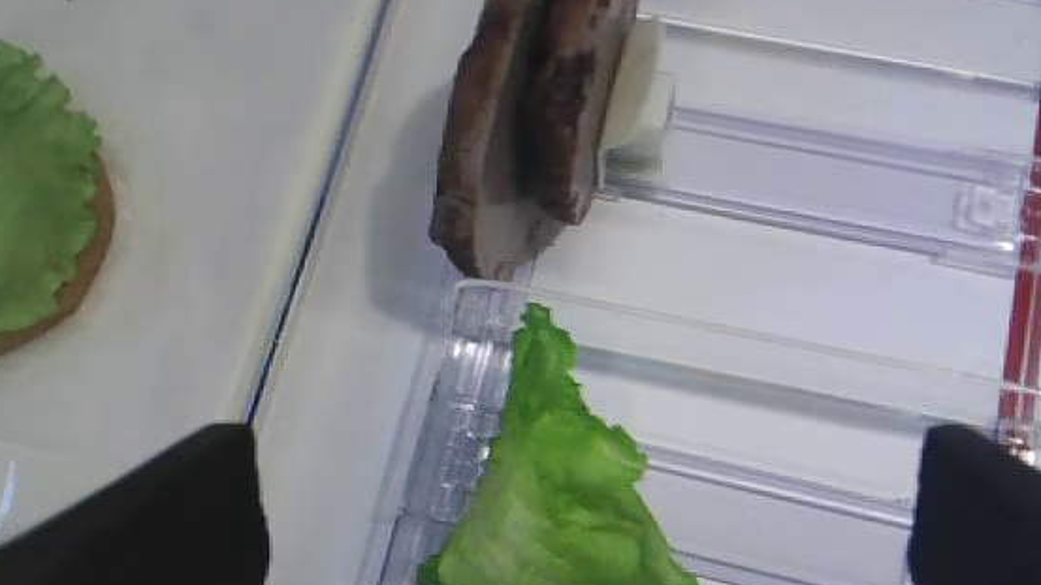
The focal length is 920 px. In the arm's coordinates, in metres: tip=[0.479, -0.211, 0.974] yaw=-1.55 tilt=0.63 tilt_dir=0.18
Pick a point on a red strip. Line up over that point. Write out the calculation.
Red strip: at (1038, 236)
Where the gripper would land: (633, 527)
Error right in the picture ≈ 0.124 m
Error up in the picture ≈ 0.089 m
Picture right, in the arm's axes = (cos(yaw), sin(yaw)) = (cos(-1.55), sin(-1.55)) = (0.021, -1.000)
Picture up, in the arm's axes = (-sin(yaw), cos(yaw)) = (1.000, 0.021)
Move = error right * picture right + error up * picture up = 0.124 * (0.021, -1.000) + 0.089 * (1.000, 0.021) = (0.092, -0.122) m
Target = tip + move = (0.479, -0.211) + (0.092, -0.122) = (0.571, -0.333) m
Distance to move = sqrt(0.092^2 + (-0.122)^2) = 0.153 m
Lined up before the move (within 0.02 m)? 0.153 >= 0.02, so no
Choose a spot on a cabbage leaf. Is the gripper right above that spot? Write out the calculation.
Cabbage leaf: at (563, 557)
Where the gripper would land: (633, 527)
Error right in the picture ≈ -0.018 m
Error up in the picture ≈ -0.008 m
Picture right, in the arm's axes = (cos(yaw), sin(yaw)) = (cos(-1.55), sin(-1.55)) = (0.021, -1.000)
Picture up, in the arm's axes = (-sin(yaw), cos(yaw)) = (1.000, 0.021)
Move = error right * picture right + error up * picture up = -0.018 * (0.021, -1.000) + (-0.008) * (1.000, 0.021) = (-0.008, 0.018) m
Target = tip + move = (0.479, -0.211) + (-0.008, 0.018) = (0.471, -0.193) m
Distance to move = sqrt((-0.008)^2 + 0.018^2) = 0.01970 m
Lined up (within 0.02 m)? 0.01970 < 0.02, so yes
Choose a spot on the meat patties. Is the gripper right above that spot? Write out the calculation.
Meat patties: at (537, 113)
Where the gripper would land: (633, 527)
Error right in the picture ≈ -0.024 m
Error up in the picture ≈ 0.099 m
Picture right, in the arm's axes = (cos(yaw), sin(yaw)) = (cos(-1.55), sin(-1.55)) = (0.021, -1.000)
Picture up, in the arm's axes = (-sin(yaw), cos(yaw)) = (1.000, 0.021)
Move = error right * picture right + error up * picture up = -0.024 * (0.021, -1.000) + 0.099 * (1.000, 0.021) = (0.098, 0.026) m
Target = tip + move = (0.479, -0.211) + (0.098, 0.026) = (0.577, -0.185) m
Distance to move = sqrt(0.098^2 + 0.026^2) = 0.101 m
Lined up (within 0.02 m)? 0.101 >= 0.02, so no
